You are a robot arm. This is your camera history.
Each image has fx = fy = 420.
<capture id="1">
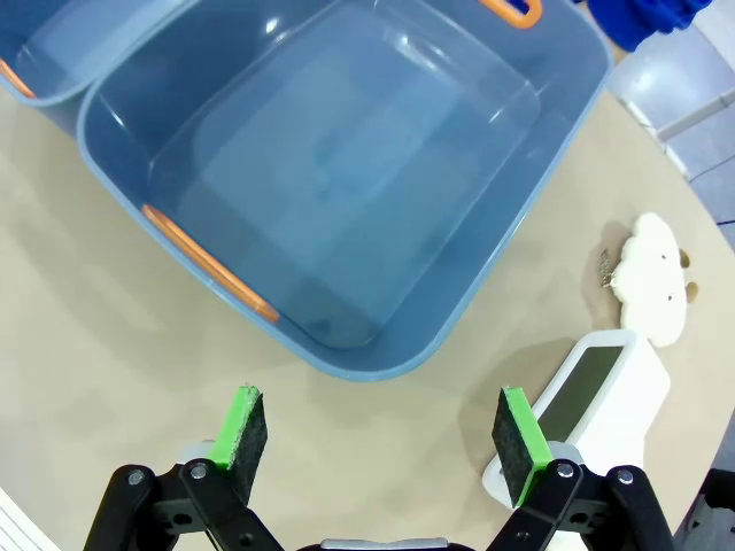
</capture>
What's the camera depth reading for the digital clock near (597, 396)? 21.5 centimetres.
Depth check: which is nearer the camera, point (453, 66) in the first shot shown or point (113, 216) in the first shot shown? Point (113, 216) in the first shot shown.
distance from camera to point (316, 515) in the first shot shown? 23.7 centimetres.
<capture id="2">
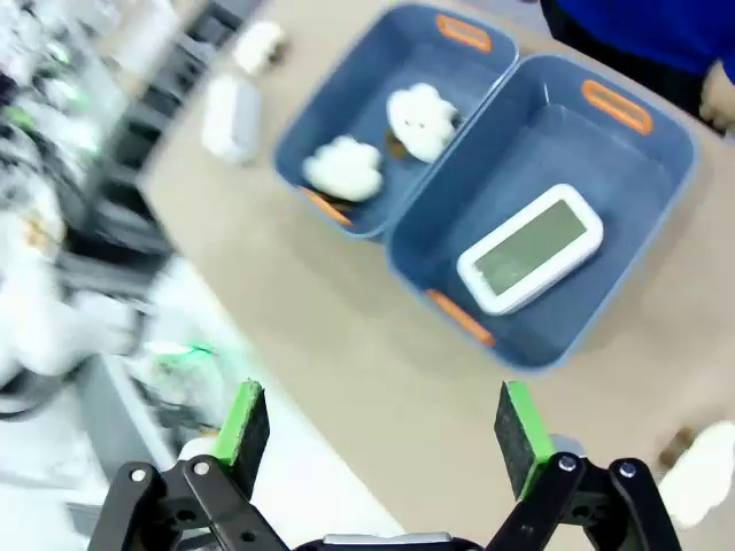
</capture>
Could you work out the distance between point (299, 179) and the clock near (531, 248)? 30.2 centimetres.
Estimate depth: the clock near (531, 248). 36.4 centimetres.
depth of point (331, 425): 50.0 centimetres.
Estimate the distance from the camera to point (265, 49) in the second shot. 63.7 centimetres.
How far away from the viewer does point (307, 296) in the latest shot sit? 55.0 centimetres.
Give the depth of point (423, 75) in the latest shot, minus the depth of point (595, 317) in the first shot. 22.7 centimetres.
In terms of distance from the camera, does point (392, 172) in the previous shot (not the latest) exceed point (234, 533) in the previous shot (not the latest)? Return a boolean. True
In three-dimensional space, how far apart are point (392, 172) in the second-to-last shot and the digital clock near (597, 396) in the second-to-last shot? 19.1 centimetres.
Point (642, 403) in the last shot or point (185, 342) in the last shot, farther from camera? Point (185, 342) in the last shot.
